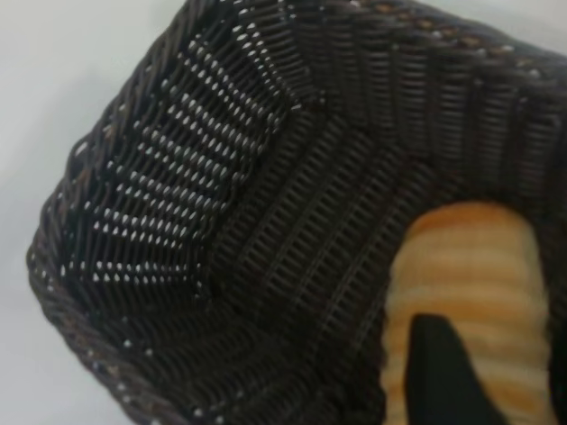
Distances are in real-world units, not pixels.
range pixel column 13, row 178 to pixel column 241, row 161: 199 millimetres
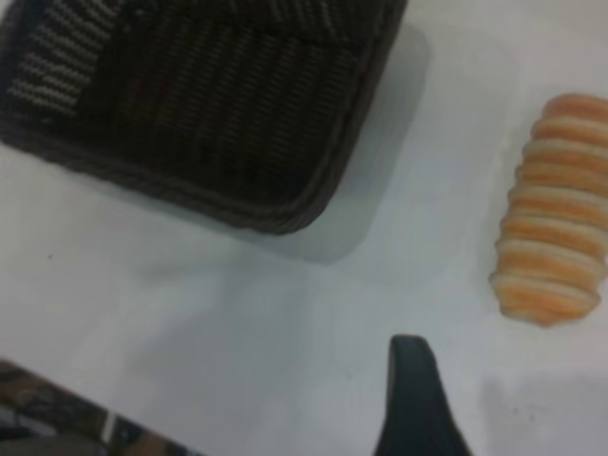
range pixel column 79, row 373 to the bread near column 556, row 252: 368 millimetres
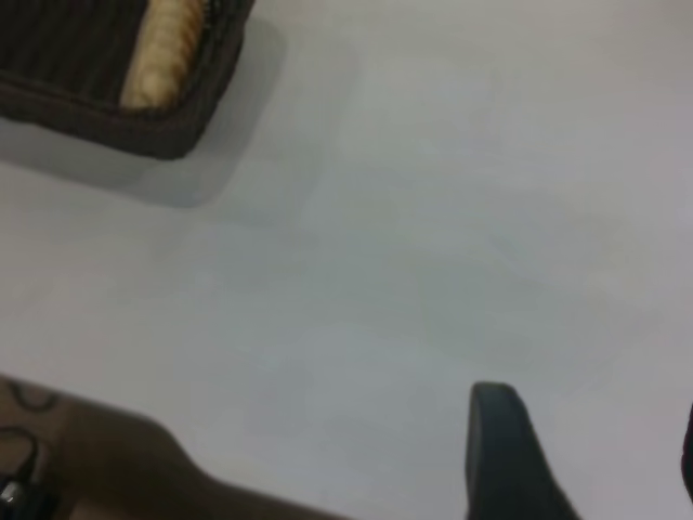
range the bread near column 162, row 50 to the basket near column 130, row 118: 70 millimetres
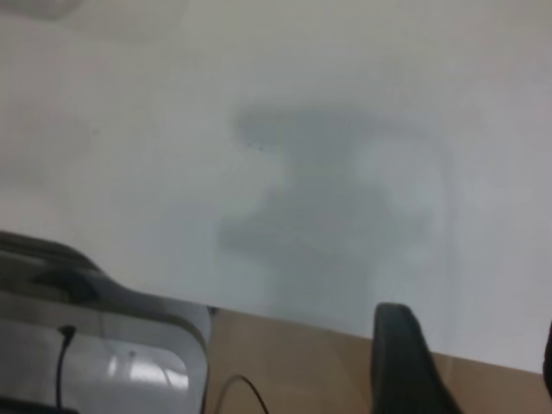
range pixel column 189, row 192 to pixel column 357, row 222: 131 millimetres
